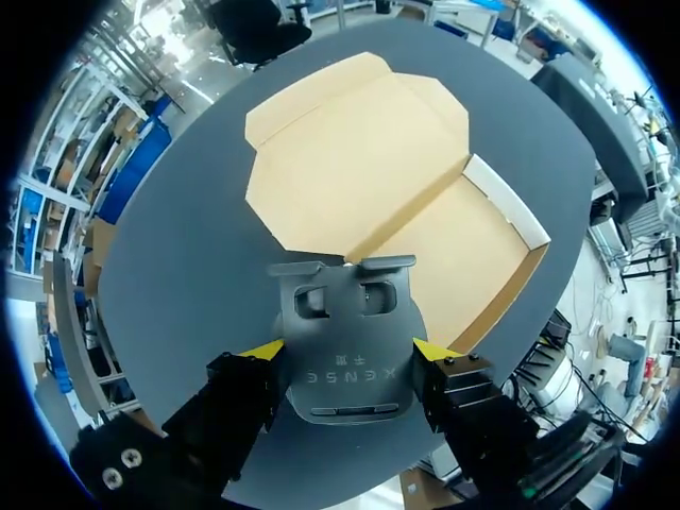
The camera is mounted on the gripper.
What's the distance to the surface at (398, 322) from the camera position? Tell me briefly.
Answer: Roughly 9.8 centimetres from the viewpoint.
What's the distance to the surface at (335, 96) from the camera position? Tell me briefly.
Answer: Roughly 18.9 centimetres from the viewpoint.
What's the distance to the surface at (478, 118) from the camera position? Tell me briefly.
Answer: Roughly 26.4 centimetres from the viewpoint.
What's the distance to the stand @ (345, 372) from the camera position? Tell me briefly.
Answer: Roughly 9.5 centimetres from the viewpoint.
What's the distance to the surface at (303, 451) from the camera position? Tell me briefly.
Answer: Roughly 21.4 centimetres from the viewpoint.
